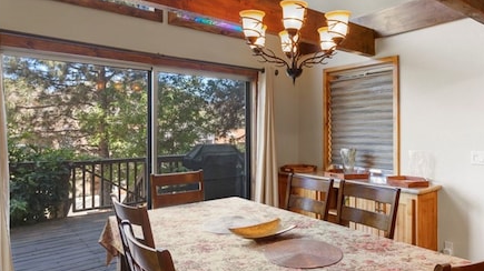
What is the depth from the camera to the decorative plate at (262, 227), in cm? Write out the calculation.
Edges: (235, 235), (293, 224)
Physical span across the view ≈ 33.0 cm
Span in pixels = √((293 − 235)² + (235 − 224)²) = 59 px
Focal length ≈ 330 px
Distance from the camera = focal length × physical span ÷ span in pixels = 330 × 33.0 ÷ 59 = 184.6 cm
